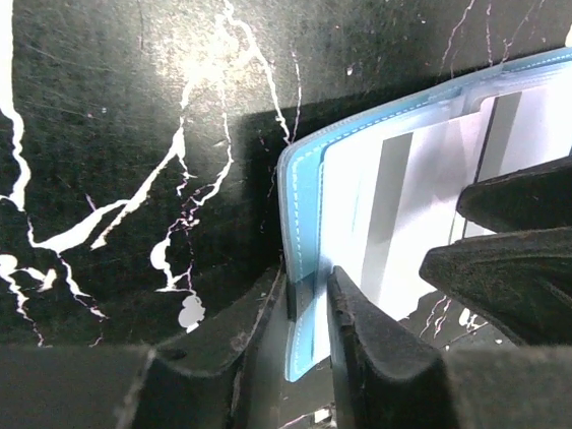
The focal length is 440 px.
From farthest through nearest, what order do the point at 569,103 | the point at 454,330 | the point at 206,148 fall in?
the point at 454,330 > the point at 569,103 > the point at 206,148

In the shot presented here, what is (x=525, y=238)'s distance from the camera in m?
0.118

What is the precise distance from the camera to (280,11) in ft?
0.346

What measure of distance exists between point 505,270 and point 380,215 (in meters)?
0.044

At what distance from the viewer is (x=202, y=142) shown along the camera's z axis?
11.2cm

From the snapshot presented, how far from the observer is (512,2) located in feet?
0.468

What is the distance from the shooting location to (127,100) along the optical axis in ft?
0.323

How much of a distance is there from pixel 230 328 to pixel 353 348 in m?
0.026

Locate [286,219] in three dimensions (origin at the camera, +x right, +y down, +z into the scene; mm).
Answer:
(0, 1, 127)

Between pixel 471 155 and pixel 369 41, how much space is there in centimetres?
6.6

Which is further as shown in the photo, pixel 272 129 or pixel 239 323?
pixel 272 129

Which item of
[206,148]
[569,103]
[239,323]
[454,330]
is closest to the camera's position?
[239,323]

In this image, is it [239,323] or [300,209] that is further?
[300,209]

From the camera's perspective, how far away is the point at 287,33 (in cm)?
10.9

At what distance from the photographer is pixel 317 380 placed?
0.201 meters

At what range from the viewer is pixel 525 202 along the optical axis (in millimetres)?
155

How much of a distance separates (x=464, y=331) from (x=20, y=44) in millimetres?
262

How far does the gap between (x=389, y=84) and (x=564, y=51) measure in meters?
0.089

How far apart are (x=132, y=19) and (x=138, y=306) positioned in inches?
3.01

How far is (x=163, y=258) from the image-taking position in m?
0.124

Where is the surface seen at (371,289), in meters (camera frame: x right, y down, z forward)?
(0.033, 0.029, 0.168)

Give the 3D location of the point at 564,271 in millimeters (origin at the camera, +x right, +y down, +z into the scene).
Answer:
(73, 15, 110)

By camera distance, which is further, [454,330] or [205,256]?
[454,330]
